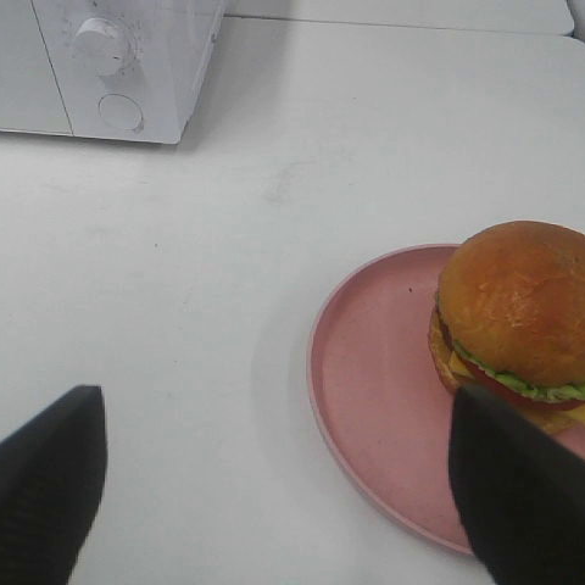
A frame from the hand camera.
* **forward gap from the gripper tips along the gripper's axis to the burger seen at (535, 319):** 17.2 centimetres
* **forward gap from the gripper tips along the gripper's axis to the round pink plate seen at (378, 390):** 22.2 centimetres
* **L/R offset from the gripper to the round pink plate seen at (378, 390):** right: 6.5 centimetres
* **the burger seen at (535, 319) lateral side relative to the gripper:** right
